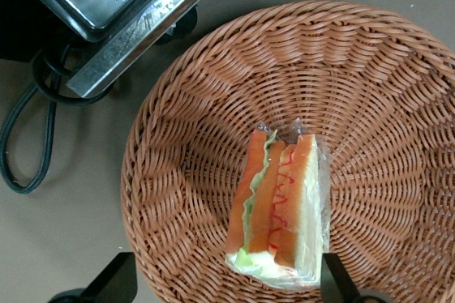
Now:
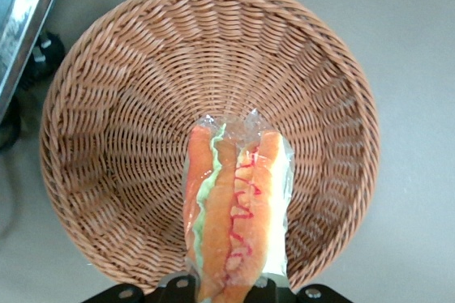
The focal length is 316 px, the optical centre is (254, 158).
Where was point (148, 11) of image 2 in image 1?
[310, 22]
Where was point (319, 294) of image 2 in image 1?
on the gripper
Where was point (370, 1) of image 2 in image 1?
out of view
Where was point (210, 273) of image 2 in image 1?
moved
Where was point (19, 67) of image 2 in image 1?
[159, 32]
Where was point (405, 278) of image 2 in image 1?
out of view
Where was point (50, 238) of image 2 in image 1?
[92, 206]
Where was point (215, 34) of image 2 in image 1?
[356, 68]
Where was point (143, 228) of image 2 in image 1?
[193, 235]
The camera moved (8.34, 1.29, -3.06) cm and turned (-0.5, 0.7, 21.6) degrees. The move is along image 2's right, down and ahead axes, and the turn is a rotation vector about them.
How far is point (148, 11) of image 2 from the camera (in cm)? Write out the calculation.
In image 1: (310, 22)
Lens distortion: small
With the camera's turn undone = (310, 22) rotated by (0.5, -0.7, -21.6) degrees = (252, 9)
Disparity in x = 252 - 148 = 104 px
Pixels from centre = 252 - 254 = -2 px
Depth = (focal length * move right - pixels from centre * move ahead) / disparity = (316 * 8.34 - (-2) * (-3.06)) / 104 = (2635.44 - 6.12) / 104 = 2629.32 / 104 = 25.3 cm
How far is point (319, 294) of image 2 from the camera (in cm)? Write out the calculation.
In image 1: it moves with the camera, so can't triangulate
Depth by eye: about 10.7 cm
